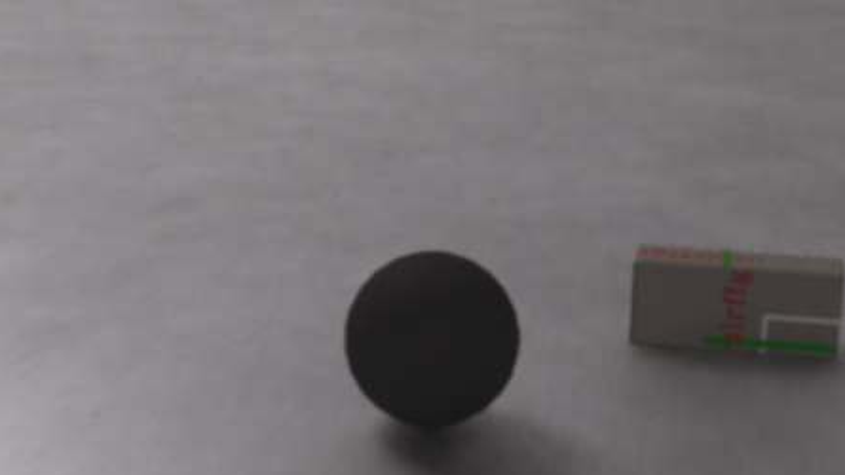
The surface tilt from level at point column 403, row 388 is 74 degrees.
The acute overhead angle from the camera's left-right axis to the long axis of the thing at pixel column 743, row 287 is 11 degrees.
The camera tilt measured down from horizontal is 16 degrees.
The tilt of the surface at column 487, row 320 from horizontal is 63 degrees.
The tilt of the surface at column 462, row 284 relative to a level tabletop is 35 degrees.
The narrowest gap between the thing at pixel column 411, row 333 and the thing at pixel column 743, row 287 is 6.0 cm.
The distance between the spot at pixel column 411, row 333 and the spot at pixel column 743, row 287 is 11.7 cm.
